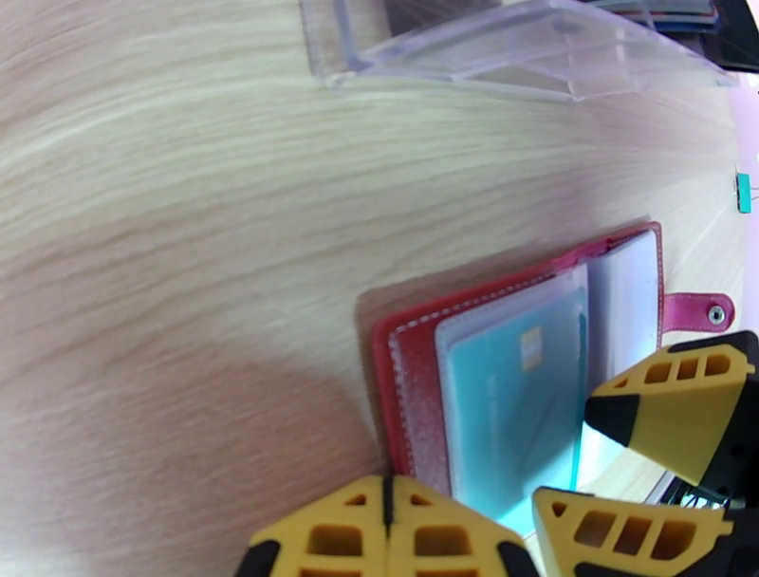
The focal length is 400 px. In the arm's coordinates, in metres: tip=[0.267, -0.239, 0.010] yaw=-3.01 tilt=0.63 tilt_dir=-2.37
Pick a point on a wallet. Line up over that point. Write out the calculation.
Wallet: at (489, 369)
Going straight down, the gripper lands at: (382, 483)
Error right in the picture ≈ 0.024 m
Error up in the picture ≈ 0.029 m
Picture right, in the arm's axes = (cos(yaw), sin(yaw)) = (cos(-3.01), sin(-3.01)) = (-0.991, -0.131)
Picture up, in the arm's axes = (-sin(yaw), cos(yaw)) = (0.131, -0.991)
Move = error right × picture right + error up × picture up = 0.024 × (-0.991, -0.131) + 0.029 × (0.131, -0.991) = (-0.020, -0.032) m
New position = tip + move = (0.267, -0.239) + (-0.020, -0.032) = (0.247, -0.271) m
Length of the move = √((-0.020)² + (-0.032)²) = 0.038 m
Lined up before the move (within 0.02 m)? 0.038 ≥ 0.02, so no
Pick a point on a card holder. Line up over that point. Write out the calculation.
Card holder: at (404, 345)
Going straight down, the gripper lands at: (382, 483)
Error right in the picture ≈ 0.001 m
Error up in the picture ≈ 0.038 m
Picture right, in the arm's axes = (cos(yaw), sin(yaw)) = (cos(-3.01), sin(-3.01)) = (-0.991, -0.131)
Picture up, in the arm's axes = (-sin(yaw), cos(yaw)) = (0.131, -0.991)
Move = error right × picture right + error up × picture up = 0.001 × (-0.991, -0.131) + 0.038 × (0.131, -0.991) = (0.004, -0.038) m
New position = tip + move = (0.267, -0.239) + (0.004, -0.038) = (0.271, -0.277) m
Length of the move = √(0.004² + (-0.038)²) = 0.038 m
Lined up before the move (within 0.02 m)? 0.038 ≥ 0.02, so no
